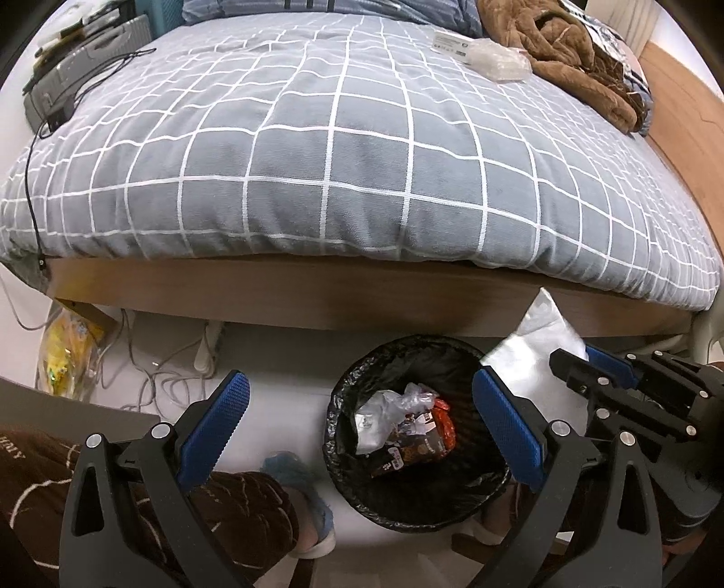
Q: The spot at (578, 291) and the spot at (213, 351): which one is nearer to the camera?
A: spot at (578, 291)
Q: Who is nearer to the camera, the spot at (261, 404) or the spot at (232, 117)?
A: spot at (232, 117)
Q: What's the distance between the spot at (213, 351) and the spot at (232, 117)? Give it in centimetres. Leave out the unit.
A: 51.6
Q: Roughly how far is the spot at (522, 143) from the spot at (224, 344) in the actual scene? Give it in centimetres. Leave out the unit.
A: 65.6
Q: From the camera, how far is the spot at (522, 143)? Give it in centimetres. Leave out the unit.
A: 16.4
Q: What is the distance between the camera and the spot at (483, 185)? Give it in centimetres. Leave out the unit.
A: 15.3
